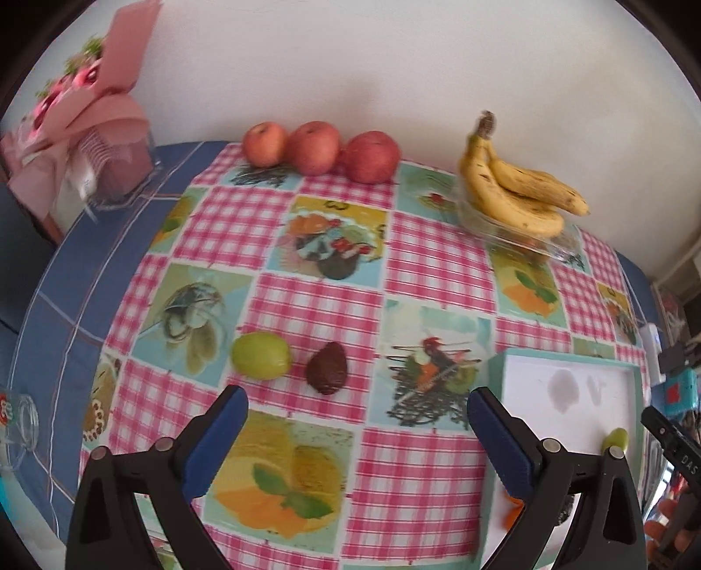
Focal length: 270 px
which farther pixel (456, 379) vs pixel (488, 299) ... Pixel (488, 299)
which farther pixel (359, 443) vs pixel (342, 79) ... Pixel (342, 79)
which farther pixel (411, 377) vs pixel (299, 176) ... Pixel (299, 176)
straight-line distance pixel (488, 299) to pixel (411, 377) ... 12.5 cm
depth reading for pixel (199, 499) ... 16.1 cm
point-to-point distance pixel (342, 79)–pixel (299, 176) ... 16.7 cm
